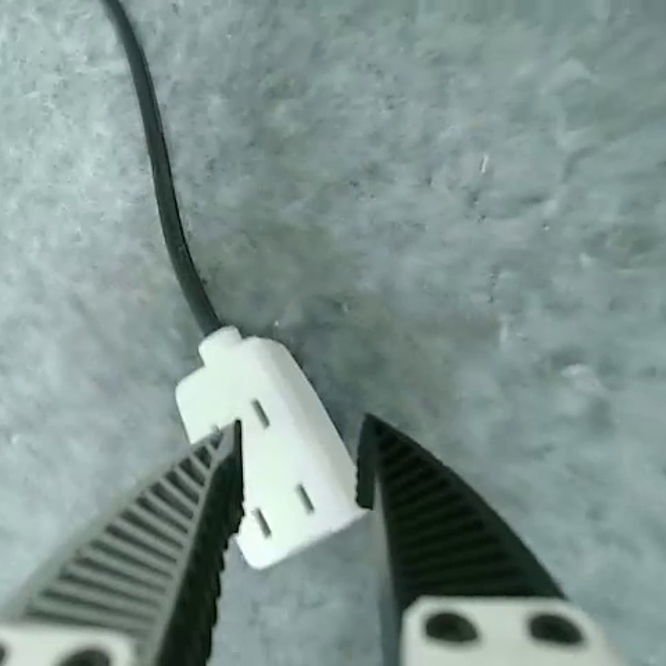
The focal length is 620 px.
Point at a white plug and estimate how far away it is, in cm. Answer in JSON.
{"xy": [251, 382], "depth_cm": 15.8}
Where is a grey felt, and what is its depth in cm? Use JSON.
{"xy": [480, 208], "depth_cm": 15.3}
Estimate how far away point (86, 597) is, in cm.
8.1
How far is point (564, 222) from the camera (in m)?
0.147
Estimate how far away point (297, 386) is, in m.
0.160
